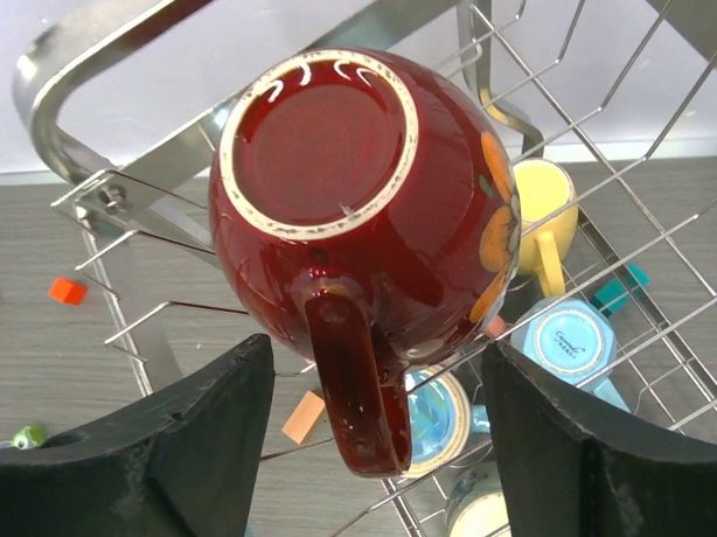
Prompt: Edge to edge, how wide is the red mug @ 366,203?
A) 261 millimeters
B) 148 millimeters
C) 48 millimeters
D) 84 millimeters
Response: D

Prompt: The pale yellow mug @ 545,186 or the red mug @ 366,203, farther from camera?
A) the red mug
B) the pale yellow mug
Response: B

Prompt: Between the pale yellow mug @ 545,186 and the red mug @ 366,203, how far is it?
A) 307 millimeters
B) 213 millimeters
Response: A

